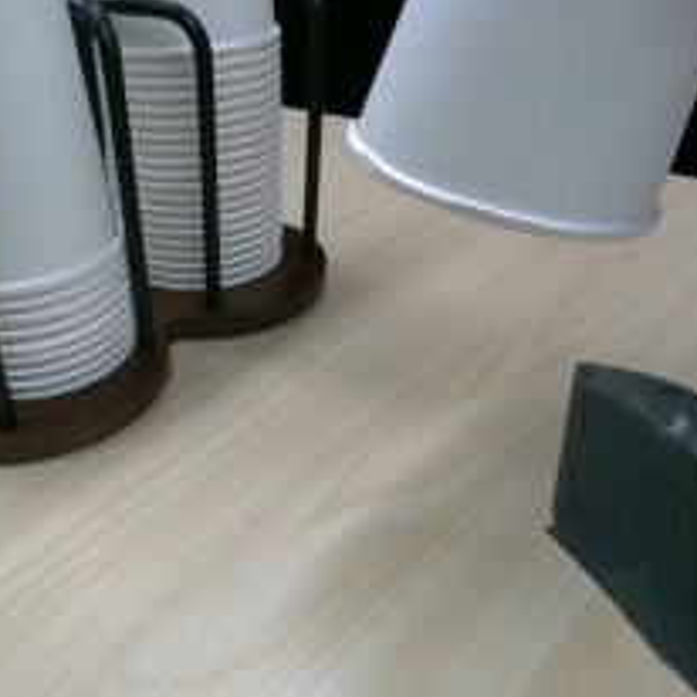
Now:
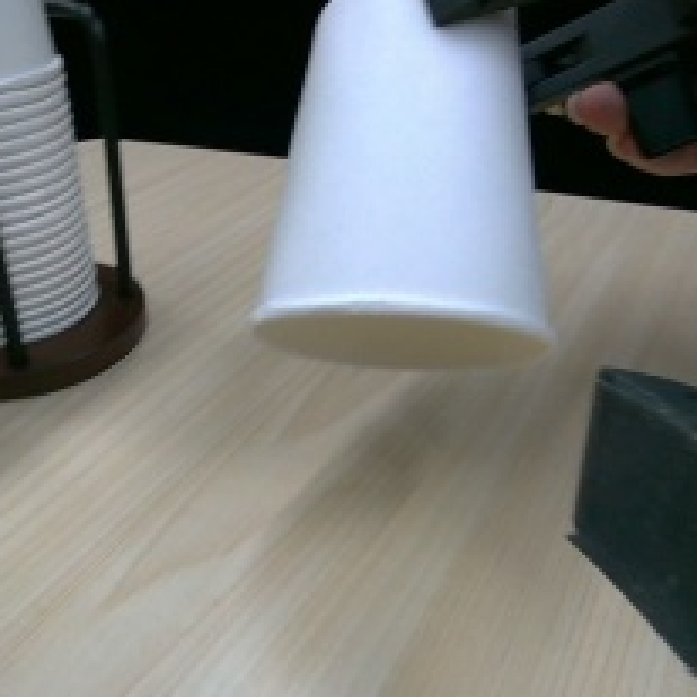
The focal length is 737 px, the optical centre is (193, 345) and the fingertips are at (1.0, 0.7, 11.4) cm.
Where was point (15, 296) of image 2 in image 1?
[220, 244]
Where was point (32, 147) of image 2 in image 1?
[247, 108]
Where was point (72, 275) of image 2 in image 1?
[265, 230]
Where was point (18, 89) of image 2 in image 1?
[243, 53]
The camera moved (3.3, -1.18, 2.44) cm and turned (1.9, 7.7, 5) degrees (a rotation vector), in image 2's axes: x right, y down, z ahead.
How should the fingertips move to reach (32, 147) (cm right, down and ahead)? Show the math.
Match in image 1: (247, 108)
Lens distortion: small
Corrected for the turn = (247, 108) rotated by (-1.9, -7.7, -5) degrees = (128, 135)
Disparity in x = 128 − 32 = 96 px
Pixels from centre = 128 − 193 = -65 px
Depth = (focal length × move right − pixels from centre × move ahead) / disparity = (737 × 3.3 − (-65) × 2.44) / 96 = (2432.1 − (-158.6)) / 96 = 2590.7 / 96 = 27.0 cm
Right of the camera = (x − centre x) × depth / focal length = (32 − 193) × 27.0 / 737 = -5.9 cm
Down from the camera = (y − centre y) × depth / focal length = (147 − 345) × 27.0 / 737 = -7.3 cm
From the fingertips = (right, down, depth) − fingertips = (-5.9, -7.3, 27.0) − (1.0, 0.7, 11.4) = (-6.9, -8.0, 15.6) cm
Between the fingers? no
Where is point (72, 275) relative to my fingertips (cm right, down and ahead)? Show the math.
Match in image 1: (265, 230)
Lens distortion: small
Corrected for the turn = (265, 230) rotated by (-1.9, -7.7, -5) degrees = (157, 254)
Disparity in x = 157 − 72 = 85 px
Pixels from centre = 157 − 193 = -36 px
Depth = (focal length × move right − pixels from centre × move ahead) / disparity = (737 × 3.3 − (-36) × 2.44) / 85 = (2432.1 − (-87.84)) / 85 = 2519.94 / 85 = 29.6 cm
Right of the camera = (x − centre x) × depth / focal length = (72 − 193) × 29.6 / 737 = -4.9 cm
Down from the camera = (y − centre y) × depth / focal length = (275 − 345) × 29.6 / 737 = -2.8 cm
From the fingertips = (right, down, depth) − fingertips = (-4.9, -2.8, 29.6) − (1.0, 0.7, 11.4) = (-5.9, -3.5, 18.2) cm
Between the fingers? no
